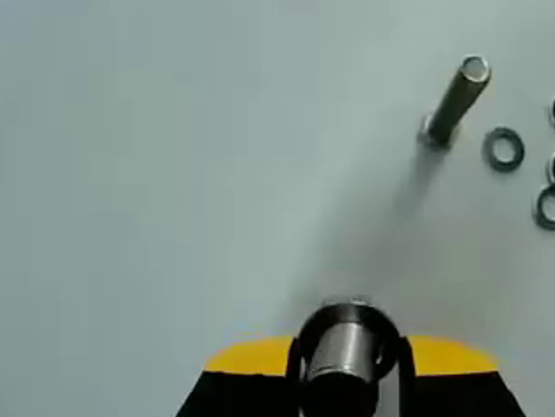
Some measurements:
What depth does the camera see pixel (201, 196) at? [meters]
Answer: The camera is 0.169 m from pixel (201, 196).
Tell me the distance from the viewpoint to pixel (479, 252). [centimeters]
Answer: Looks like 14.0 cm.
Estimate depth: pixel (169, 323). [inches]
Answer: Pixel (169, 323) sits about 6.6 in away.
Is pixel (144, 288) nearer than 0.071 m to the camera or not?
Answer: No.
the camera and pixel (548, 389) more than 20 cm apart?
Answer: No.
